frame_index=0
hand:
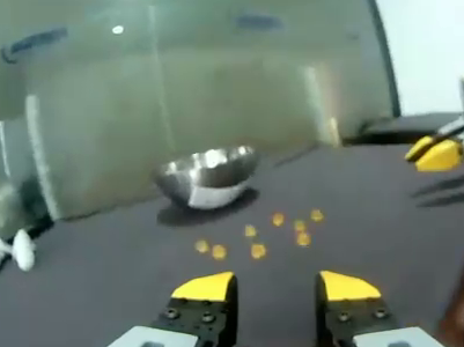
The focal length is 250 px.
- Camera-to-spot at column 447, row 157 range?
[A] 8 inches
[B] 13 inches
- [A] 8 inches
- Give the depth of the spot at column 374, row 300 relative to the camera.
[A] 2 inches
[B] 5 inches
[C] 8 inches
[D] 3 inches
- [D] 3 inches
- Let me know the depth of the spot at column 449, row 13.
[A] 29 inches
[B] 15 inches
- [A] 29 inches
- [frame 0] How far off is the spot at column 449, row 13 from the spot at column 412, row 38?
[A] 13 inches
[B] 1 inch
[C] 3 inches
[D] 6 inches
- [A] 13 inches
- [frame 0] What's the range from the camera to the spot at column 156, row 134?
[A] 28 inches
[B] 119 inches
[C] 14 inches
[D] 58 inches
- [A] 28 inches
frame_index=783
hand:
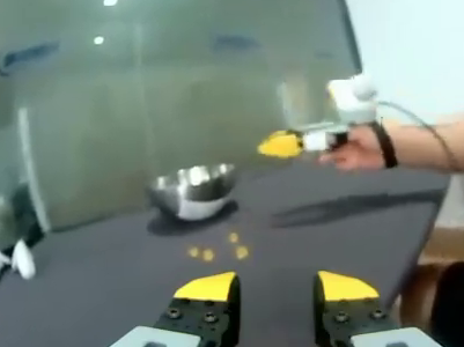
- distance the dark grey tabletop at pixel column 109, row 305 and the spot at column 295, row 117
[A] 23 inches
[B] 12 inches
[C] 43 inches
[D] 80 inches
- [C] 43 inches
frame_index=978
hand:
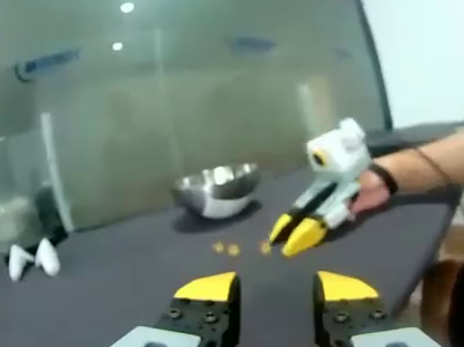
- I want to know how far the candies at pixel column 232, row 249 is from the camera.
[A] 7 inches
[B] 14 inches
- [B] 14 inches
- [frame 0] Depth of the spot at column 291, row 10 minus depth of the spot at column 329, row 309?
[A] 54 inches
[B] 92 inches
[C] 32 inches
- [C] 32 inches
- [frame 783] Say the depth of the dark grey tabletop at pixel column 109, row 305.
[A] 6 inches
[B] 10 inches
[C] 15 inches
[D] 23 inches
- [B] 10 inches
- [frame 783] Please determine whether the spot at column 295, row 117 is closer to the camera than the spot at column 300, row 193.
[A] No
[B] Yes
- [A] No
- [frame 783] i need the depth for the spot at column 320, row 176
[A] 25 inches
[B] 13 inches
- [A] 25 inches
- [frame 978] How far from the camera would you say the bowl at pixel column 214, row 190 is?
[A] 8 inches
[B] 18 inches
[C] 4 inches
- [B] 18 inches
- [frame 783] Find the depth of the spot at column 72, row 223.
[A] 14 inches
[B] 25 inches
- [B] 25 inches
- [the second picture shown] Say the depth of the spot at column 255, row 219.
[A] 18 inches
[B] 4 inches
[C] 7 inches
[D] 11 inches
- [A] 18 inches
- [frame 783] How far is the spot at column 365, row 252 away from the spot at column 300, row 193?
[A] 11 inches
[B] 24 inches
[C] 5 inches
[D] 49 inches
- [A] 11 inches
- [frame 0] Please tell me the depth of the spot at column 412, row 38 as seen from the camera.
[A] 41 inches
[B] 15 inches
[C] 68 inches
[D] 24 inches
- [A] 41 inches
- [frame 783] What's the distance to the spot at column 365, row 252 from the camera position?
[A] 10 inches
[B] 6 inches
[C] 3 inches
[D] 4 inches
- [A] 10 inches
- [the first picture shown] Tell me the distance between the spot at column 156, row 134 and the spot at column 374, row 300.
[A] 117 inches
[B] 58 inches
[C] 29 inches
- [C] 29 inches
